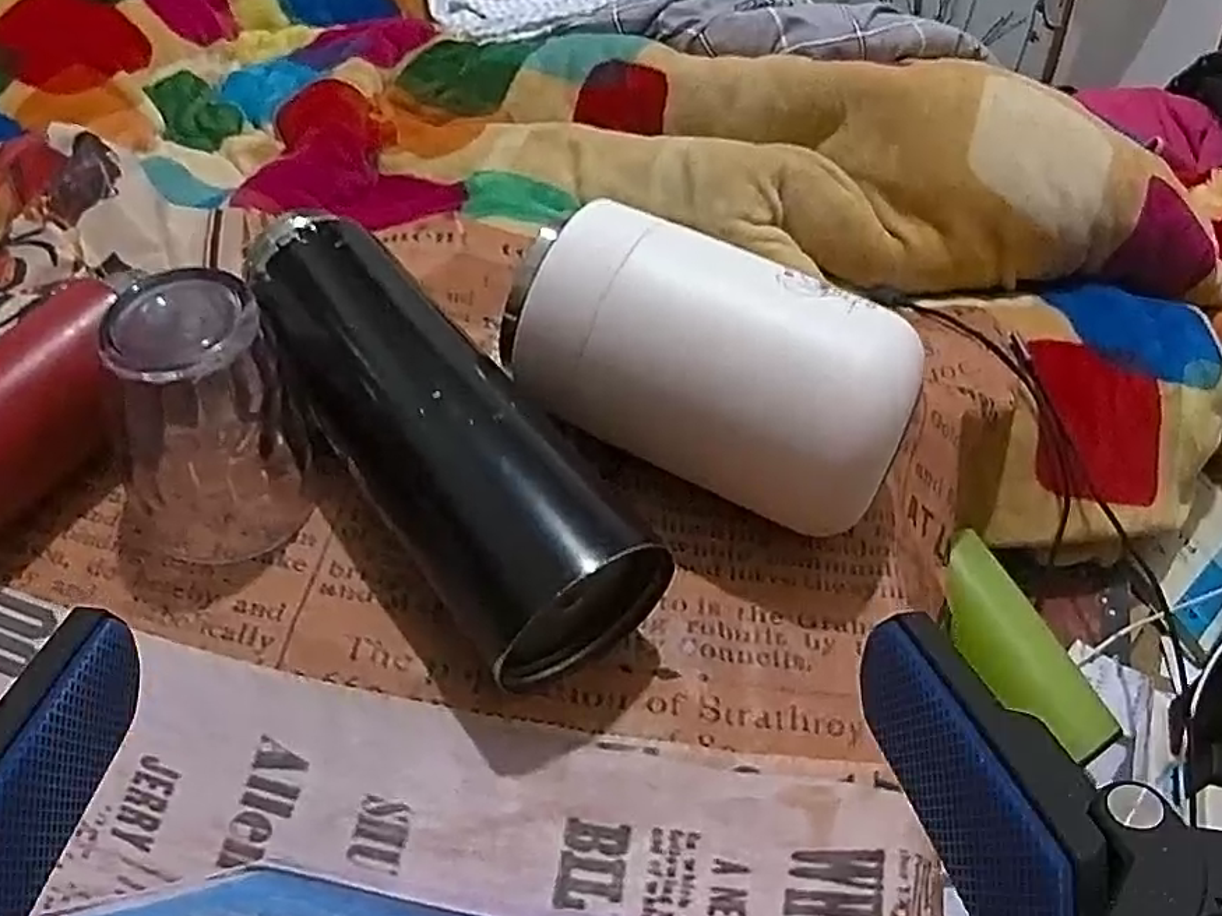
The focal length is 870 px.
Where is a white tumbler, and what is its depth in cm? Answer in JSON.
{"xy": [724, 367], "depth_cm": 26.3}
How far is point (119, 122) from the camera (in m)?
0.664
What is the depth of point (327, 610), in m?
0.274
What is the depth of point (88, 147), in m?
0.553
